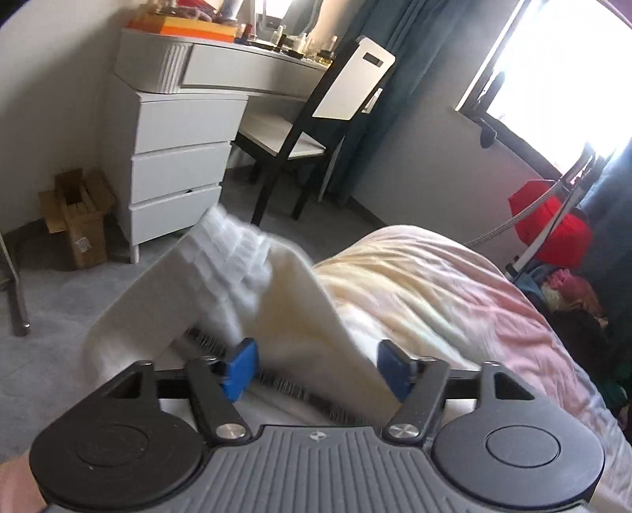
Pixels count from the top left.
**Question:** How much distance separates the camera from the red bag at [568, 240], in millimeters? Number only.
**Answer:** 852

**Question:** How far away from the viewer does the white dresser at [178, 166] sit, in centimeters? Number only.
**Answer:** 77.6

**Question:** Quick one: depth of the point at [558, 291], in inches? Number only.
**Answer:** 38.0

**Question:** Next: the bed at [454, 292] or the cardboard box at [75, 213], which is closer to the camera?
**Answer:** bed

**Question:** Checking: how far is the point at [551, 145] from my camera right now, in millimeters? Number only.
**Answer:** 1077

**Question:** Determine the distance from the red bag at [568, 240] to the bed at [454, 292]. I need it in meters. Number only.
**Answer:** 0.959

